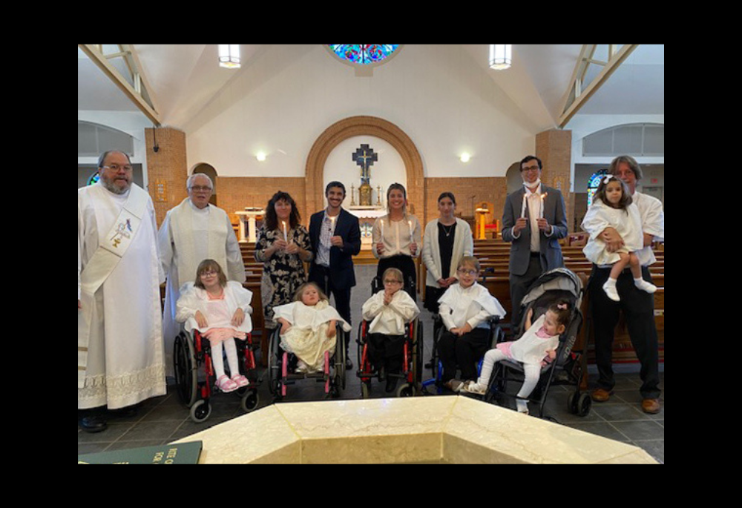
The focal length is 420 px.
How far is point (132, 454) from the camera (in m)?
1.176
